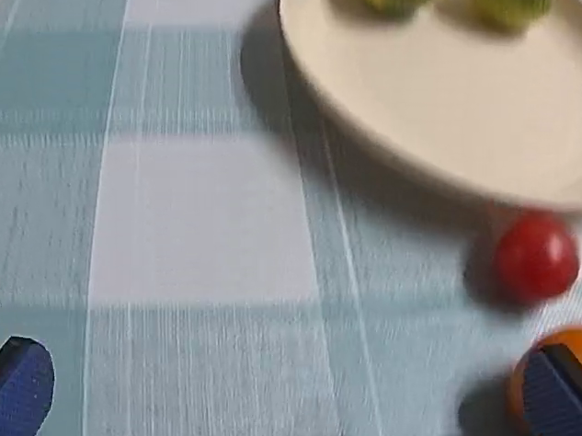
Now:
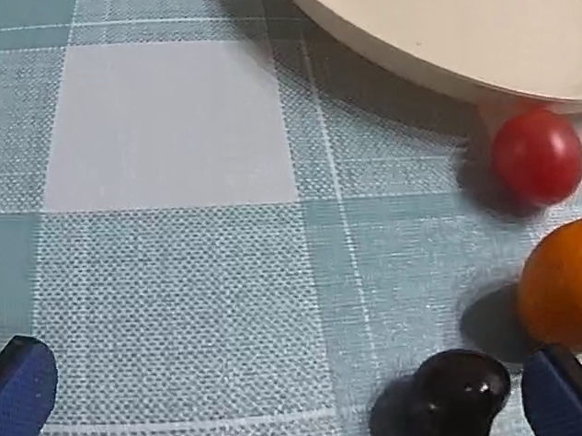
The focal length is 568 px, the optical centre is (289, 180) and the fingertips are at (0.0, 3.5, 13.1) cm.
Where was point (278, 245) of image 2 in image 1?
[300, 339]
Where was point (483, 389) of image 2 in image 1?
out of view
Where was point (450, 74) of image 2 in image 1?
[460, 179]
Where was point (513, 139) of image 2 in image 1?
[515, 243]
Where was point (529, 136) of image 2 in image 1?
[529, 241]
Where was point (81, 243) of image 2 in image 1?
[124, 334]
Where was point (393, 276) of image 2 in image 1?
[401, 370]
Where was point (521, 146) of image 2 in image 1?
[522, 251]
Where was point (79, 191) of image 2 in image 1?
[120, 283]
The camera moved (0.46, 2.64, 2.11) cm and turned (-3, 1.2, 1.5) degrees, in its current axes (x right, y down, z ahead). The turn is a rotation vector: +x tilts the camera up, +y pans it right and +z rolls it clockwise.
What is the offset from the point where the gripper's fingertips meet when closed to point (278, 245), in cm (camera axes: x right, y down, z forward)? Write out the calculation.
Same point in image 1: (300, 339)
Lens distortion: too large to triangulate
Depth by eye ≈ 17.9 cm
Right of the camera = (x - centre x) * depth / focal length = (278 - 289) * 17.9 / 568 = -0.3 cm
Down from the camera = (y - centre y) * depth / focal length = (245 - 180) * 17.9 / 568 = 2.0 cm
From the fingertips = (right, down, depth) - fingertips = (-0.3, 2.0, 17.9) - (0.0, 3.5, 13.1) = (-0.3, -1.5, 4.8) cm
Between the fingers? no
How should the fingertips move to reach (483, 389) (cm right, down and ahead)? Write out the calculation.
Same point in image 1: out of view, so can't triangulate
Depth by eye ≈ 13.0 cm
Right of the camera ≈ 4.9 cm
Down from the camera ≈ 5.3 cm
From the fingertips = (right, down, depth) - fingertips = (4.9, 5.3, 13.0) - (0.0, 3.5, 13.1) = (4.9, 1.8, -0.1) cm
Between the fingers? maybe
